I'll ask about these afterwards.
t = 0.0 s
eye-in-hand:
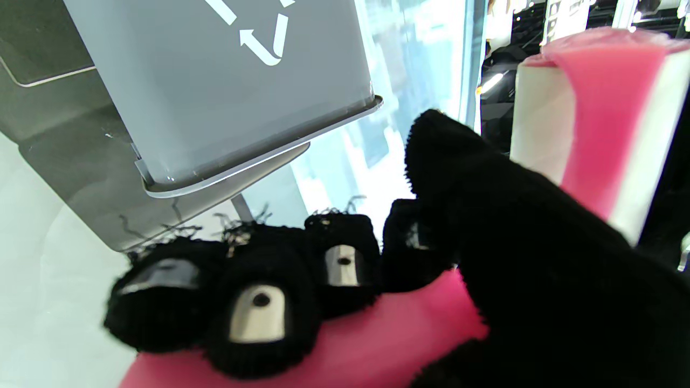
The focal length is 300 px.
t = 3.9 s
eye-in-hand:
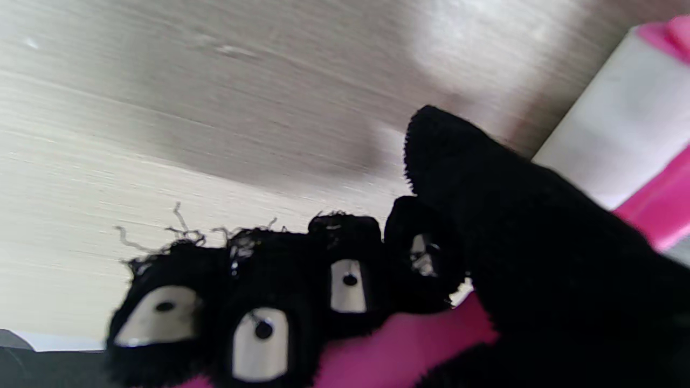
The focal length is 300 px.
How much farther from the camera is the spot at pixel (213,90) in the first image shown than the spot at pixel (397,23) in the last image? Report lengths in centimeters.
12.1 cm
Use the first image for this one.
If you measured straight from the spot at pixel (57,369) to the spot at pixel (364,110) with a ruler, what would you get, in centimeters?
approximately 48.0 cm
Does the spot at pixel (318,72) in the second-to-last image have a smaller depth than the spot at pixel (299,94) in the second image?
no
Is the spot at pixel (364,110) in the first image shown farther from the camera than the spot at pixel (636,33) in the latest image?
yes
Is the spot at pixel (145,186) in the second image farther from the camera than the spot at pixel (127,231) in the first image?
no
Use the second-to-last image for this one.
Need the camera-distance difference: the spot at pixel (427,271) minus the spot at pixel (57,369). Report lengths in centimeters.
approximately -27.4 cm
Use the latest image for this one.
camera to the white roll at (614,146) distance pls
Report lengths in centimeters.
approximately 9.4 cm
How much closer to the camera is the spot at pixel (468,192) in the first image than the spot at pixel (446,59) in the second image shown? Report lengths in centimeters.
2.2 cm
